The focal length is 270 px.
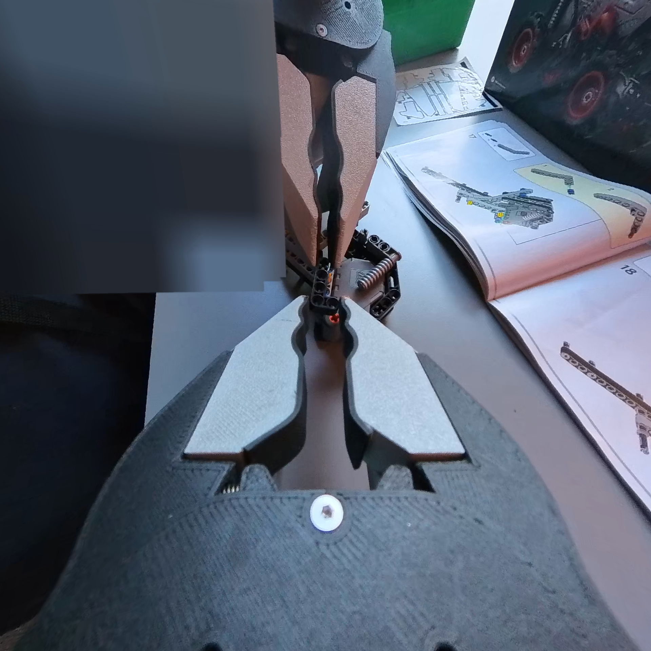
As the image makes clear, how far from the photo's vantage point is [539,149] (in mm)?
253

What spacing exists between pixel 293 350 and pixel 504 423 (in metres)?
0.13

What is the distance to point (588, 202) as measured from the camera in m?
0.19

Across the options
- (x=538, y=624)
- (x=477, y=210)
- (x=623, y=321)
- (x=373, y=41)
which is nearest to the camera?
(x=538, y=624)

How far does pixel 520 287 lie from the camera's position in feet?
0.60

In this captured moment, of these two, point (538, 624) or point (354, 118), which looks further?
point (354, 118)

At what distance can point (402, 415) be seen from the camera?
0.239ft

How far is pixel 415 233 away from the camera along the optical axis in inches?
8.66

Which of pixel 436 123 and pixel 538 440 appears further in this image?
pixel 436 123

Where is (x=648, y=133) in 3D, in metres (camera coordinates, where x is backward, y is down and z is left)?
(-0.192, -0.135, -0.228)

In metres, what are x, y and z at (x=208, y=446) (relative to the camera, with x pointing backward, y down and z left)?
(-0.065, 0.029, 0.028)

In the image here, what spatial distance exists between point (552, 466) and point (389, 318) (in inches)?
4.55

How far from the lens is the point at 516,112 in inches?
10.94

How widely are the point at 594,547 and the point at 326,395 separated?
0.14m

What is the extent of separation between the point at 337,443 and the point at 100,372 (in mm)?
172

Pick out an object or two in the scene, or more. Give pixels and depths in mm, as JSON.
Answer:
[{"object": "open instruction booklet", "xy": [549, 327], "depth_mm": 170}, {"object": "page number", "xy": [627, 270], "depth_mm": 182}]

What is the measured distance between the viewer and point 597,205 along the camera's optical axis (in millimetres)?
186

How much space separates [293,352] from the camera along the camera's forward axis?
0.310ft
